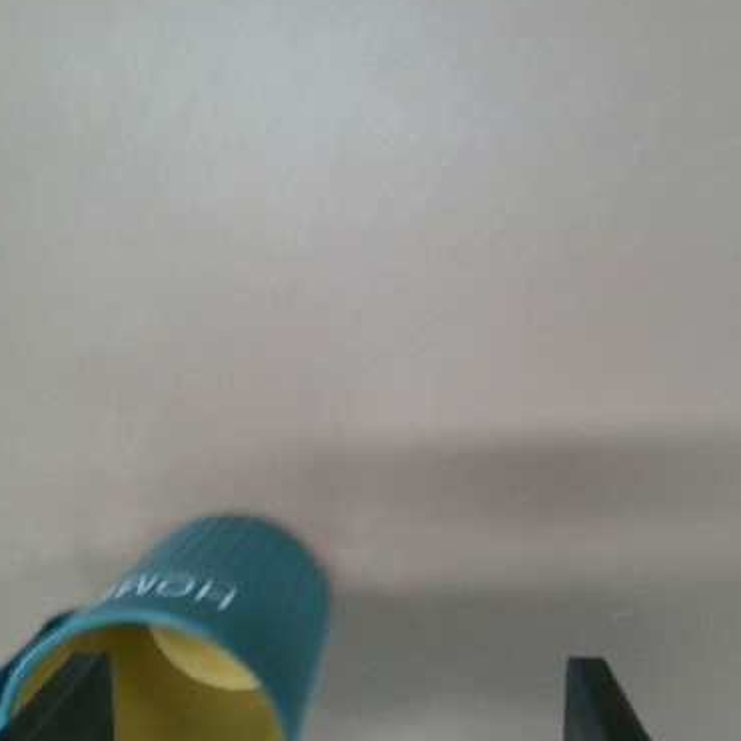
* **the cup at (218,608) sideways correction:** left 4 cm
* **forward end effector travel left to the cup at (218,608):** 6 cm
